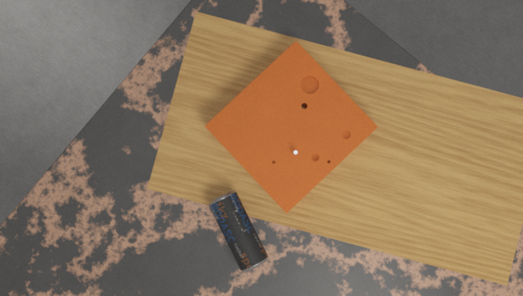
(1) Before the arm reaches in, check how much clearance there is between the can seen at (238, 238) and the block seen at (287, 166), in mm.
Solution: 39
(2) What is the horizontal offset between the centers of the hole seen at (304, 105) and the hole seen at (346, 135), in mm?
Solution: 87
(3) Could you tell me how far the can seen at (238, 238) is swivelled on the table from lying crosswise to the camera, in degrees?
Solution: 64
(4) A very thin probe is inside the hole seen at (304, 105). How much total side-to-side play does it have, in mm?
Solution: 11
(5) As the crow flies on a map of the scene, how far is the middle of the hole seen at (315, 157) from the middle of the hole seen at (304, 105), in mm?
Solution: 90
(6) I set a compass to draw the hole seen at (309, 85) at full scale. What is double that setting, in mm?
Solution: 31
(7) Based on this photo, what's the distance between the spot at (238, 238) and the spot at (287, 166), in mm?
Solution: 147
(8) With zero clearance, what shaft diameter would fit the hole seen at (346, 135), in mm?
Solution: 14
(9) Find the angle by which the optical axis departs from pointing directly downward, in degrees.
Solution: 2
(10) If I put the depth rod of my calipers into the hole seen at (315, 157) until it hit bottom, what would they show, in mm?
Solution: 7
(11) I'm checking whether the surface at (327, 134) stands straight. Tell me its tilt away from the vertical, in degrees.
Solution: 90
